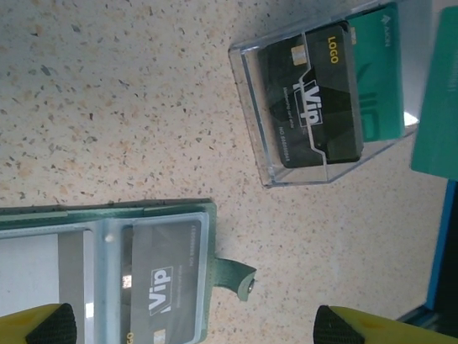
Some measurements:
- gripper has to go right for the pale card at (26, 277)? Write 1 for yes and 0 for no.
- 0
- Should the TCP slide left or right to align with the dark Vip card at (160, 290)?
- Left
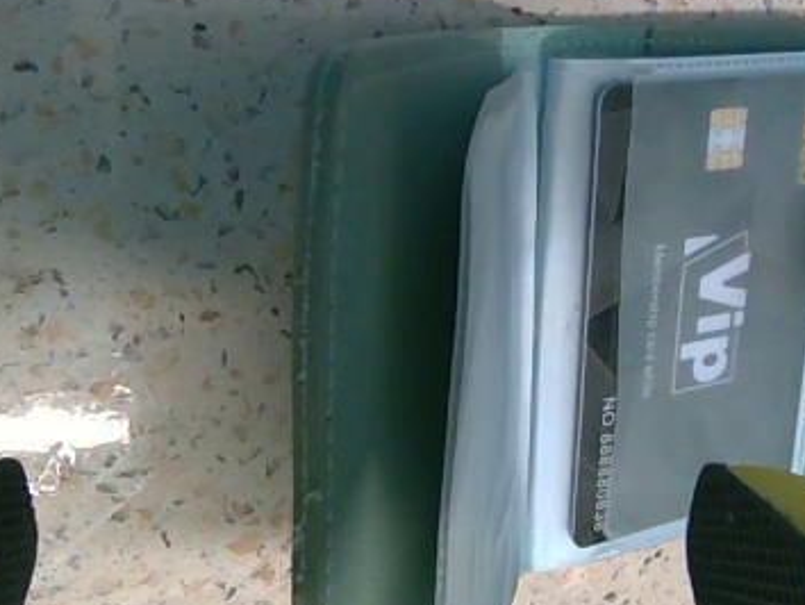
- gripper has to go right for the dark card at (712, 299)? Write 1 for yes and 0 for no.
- 1
